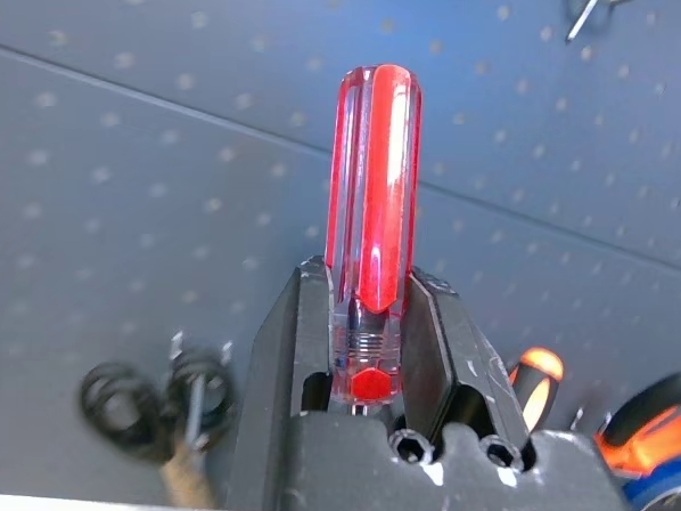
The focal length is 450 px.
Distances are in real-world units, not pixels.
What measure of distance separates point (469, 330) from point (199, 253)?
0.155 meters

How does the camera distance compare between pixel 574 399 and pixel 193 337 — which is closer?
pixel 193 337

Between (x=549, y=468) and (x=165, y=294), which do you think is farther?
(x=165, y=294)

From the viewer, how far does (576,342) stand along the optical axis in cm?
28.1

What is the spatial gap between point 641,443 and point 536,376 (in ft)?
0.370

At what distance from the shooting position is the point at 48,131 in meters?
0.184

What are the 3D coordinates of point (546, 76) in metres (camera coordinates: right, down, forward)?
(0.102, -0.089, 0.220)

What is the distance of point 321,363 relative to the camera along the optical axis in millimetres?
80

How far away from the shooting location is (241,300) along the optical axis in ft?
0.744

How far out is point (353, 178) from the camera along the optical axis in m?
0.116

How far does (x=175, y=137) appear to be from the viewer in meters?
0.195

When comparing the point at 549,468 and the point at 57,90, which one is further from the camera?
the point at 57,90

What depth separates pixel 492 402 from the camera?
0.249 ft

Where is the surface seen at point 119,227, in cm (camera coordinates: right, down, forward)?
(-10.3, -1.3, 20.3)

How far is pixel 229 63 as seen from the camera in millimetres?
191

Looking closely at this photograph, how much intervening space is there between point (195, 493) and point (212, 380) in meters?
0.082

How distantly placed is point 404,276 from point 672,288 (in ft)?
0.834
